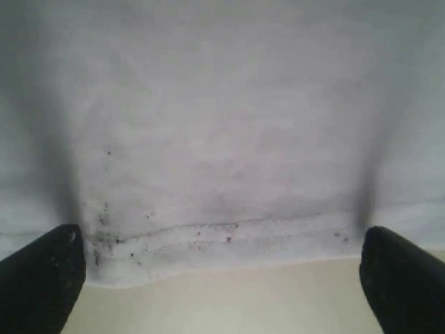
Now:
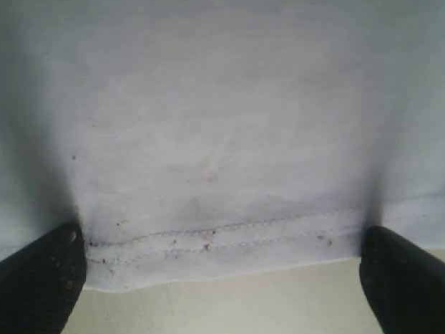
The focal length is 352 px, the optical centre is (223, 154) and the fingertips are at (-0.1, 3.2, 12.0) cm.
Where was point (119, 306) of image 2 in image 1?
[141, 294]
